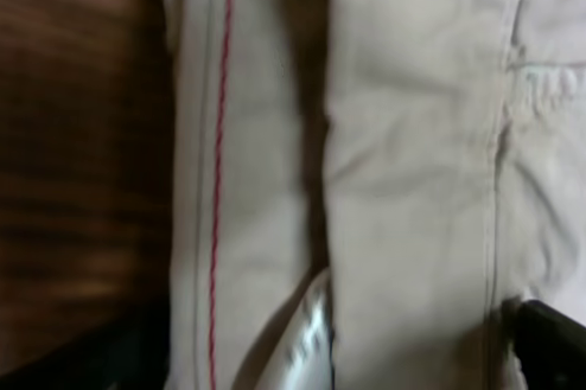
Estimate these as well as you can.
From the camera, how far is the beige cloth located at [527, 154]? Measure in cm.
around 10.9cm

Is the gripper to the left of the beige cloth located at [527, 154] in the image?
yes

According to the camera on the gripper, do we move up or down to point at the beige cloth located at [527, 154]?
up

